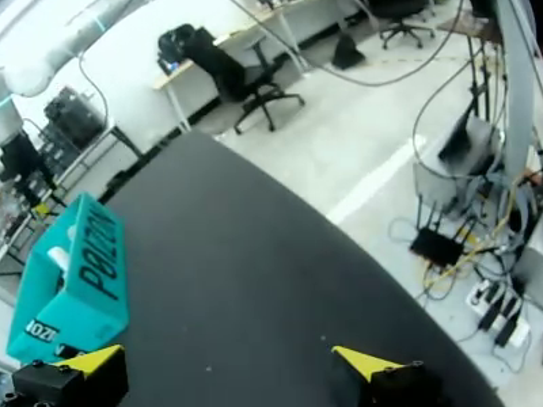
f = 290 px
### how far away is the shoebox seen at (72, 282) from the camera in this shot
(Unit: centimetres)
40.2 cm

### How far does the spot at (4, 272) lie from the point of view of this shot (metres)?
2.363 m

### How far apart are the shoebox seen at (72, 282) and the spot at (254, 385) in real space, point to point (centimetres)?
35.9 cm

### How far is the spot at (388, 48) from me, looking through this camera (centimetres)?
256.2 cm

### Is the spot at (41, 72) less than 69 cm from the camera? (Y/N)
Y

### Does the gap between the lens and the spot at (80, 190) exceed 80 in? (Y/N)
Y

